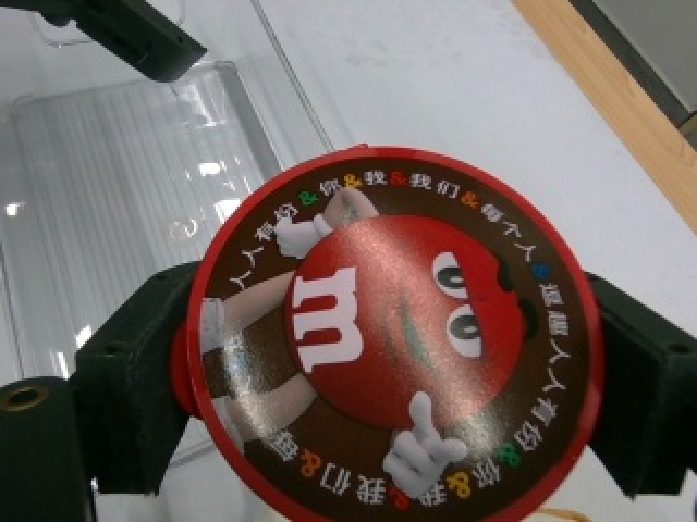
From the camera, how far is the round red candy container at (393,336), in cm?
approximately 7.8 centimeters

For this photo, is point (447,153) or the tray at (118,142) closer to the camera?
the tray at (118,142)

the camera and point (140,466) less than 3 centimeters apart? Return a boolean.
false

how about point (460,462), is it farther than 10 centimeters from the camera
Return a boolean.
false

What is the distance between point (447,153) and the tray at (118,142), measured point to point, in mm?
approximately 226 millimeters

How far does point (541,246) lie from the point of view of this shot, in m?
approximately 0.083 meters

